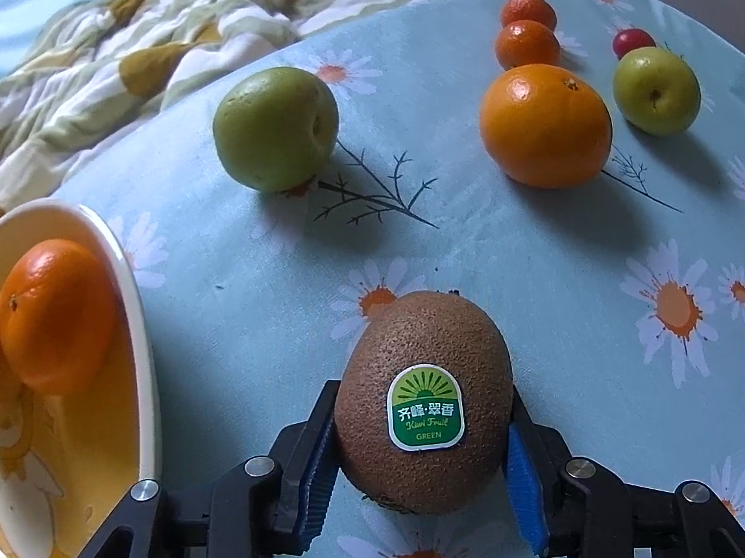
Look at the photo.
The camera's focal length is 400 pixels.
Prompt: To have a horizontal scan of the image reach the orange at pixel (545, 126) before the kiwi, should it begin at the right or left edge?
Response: Right

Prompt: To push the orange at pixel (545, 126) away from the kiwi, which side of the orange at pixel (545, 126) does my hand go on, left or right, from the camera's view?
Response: Left

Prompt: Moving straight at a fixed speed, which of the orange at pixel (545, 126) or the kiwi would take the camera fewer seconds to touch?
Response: The kiwi

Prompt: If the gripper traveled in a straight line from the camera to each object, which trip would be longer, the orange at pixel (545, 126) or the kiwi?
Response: The orange

